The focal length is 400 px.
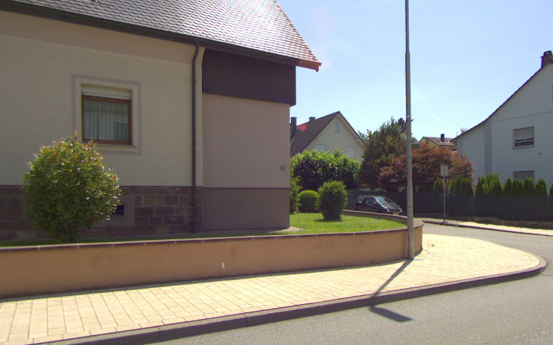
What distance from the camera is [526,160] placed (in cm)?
2810

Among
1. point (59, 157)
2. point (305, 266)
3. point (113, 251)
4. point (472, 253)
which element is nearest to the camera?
point (113, 251)

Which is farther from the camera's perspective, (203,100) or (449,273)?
(203,100)

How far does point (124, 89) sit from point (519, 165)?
1109 inches

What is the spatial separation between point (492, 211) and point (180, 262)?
20.1 metres

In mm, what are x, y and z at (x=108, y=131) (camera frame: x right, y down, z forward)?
(-4015, -945, 9890)

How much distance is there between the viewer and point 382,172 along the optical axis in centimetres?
2862

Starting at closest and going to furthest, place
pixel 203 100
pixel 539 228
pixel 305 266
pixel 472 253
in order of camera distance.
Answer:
pixel 305 266, pixel 472 253, pixel 203 100, pixel 539 228

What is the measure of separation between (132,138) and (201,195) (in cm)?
226

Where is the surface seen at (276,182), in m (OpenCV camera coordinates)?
(0.01, 0.27, 11.84)

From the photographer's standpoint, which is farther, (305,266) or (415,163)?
(415,163)

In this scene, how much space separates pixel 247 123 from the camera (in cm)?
1149

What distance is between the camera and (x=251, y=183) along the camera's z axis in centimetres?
1148

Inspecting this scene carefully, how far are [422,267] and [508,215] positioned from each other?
16110mm

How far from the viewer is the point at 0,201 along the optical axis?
8.37 meters

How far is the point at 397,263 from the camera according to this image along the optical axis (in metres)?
8.05

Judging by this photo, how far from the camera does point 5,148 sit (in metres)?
8.44

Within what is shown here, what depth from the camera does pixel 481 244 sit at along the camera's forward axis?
455 inches

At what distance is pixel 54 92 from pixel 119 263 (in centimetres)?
484

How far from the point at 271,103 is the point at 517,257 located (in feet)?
24.6

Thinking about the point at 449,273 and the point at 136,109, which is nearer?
the point at 449,273

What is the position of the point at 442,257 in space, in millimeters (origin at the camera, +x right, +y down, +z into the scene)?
(3730, 1836, 8891)

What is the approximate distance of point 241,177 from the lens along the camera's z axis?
37.2 ft
